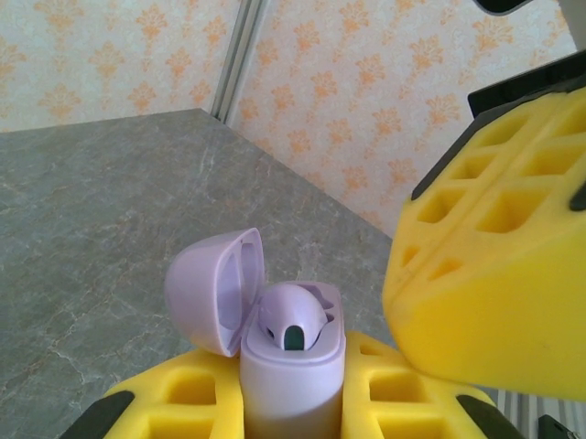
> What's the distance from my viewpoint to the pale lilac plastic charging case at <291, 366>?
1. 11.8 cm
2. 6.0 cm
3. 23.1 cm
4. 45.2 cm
2
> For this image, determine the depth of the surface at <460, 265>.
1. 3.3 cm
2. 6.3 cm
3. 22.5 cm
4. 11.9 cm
2
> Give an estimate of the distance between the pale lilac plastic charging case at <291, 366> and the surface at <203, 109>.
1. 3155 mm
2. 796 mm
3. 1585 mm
2
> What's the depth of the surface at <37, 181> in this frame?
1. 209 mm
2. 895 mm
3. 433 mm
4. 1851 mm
3
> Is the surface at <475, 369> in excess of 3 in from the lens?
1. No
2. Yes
1
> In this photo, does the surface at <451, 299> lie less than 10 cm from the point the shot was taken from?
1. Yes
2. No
1
